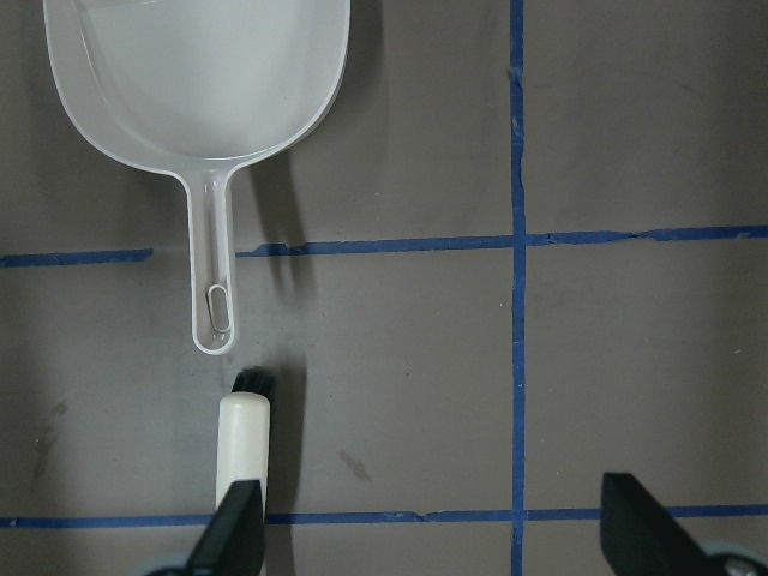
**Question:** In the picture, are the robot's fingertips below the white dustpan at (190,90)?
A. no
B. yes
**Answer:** B. yes

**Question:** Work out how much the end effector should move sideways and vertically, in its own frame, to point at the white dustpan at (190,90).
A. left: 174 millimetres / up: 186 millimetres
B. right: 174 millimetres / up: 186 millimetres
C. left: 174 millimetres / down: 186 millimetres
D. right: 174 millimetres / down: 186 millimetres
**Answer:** A. left: 174 millimetres / up: 186 millimetres

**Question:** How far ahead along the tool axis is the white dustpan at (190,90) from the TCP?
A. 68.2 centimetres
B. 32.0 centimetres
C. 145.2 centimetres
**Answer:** B. 32.0 centimetres

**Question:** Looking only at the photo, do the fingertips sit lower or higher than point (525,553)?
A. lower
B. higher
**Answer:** B. higher

